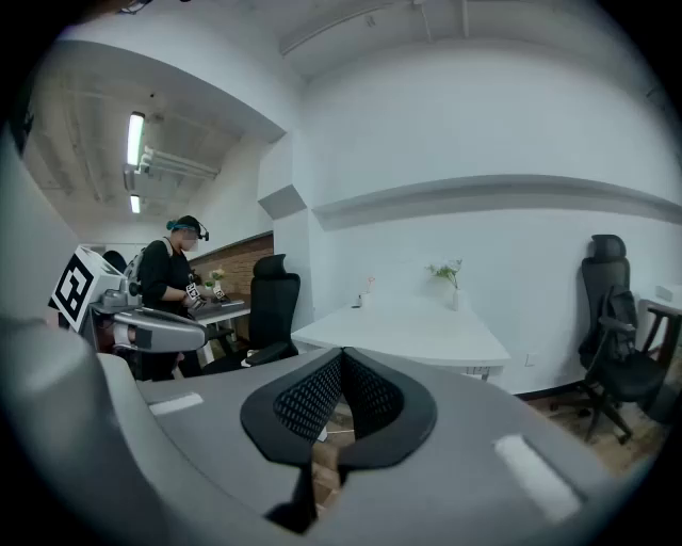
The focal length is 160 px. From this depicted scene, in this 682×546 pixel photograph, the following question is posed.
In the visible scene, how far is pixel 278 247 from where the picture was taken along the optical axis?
1281 millimetres

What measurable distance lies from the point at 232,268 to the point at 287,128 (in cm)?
190.3

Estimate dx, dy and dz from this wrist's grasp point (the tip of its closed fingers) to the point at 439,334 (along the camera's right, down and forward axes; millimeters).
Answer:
(391, 200, 451)

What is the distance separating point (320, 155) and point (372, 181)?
52.3 centimetres

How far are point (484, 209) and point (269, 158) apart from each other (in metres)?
1.617

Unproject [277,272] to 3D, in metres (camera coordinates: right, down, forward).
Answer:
(-0.444, 0.014, 1.057)

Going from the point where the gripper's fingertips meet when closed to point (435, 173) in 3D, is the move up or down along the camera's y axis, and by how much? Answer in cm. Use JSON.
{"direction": "up", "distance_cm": 58.8}

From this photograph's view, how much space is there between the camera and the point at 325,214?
126.8cm

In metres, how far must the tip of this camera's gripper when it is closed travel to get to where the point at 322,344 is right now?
0.553

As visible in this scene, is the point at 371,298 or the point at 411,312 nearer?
the point at 411,312

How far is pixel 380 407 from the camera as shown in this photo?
6.3 cm

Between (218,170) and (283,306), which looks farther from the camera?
(218,170)

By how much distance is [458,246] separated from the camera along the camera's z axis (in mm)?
835

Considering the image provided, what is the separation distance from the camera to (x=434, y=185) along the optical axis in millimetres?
795

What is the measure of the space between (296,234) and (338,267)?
40.5 centimetres

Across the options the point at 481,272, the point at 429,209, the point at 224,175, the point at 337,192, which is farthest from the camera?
the point at 224,175

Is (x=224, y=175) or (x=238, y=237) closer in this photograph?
(x=238, y=237)

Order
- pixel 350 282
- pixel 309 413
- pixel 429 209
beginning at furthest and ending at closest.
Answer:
pixel 350 282 → pixel 429 209 → pixel 309 413

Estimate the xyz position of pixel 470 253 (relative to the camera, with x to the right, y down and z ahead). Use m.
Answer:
(0.755, -0.101, 0.803)

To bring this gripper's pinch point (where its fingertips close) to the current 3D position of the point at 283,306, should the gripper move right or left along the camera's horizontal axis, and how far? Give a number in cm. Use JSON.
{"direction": "left", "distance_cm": 37.7}

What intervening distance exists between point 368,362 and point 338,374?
2.7 centimetres

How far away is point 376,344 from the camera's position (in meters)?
0.547

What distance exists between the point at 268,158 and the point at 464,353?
173.4cm

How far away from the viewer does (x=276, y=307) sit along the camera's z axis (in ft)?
3.389

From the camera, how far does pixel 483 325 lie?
1.781ft

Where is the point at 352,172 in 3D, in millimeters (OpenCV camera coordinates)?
(64, -650, 968)

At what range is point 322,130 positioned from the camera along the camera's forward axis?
1.064 m
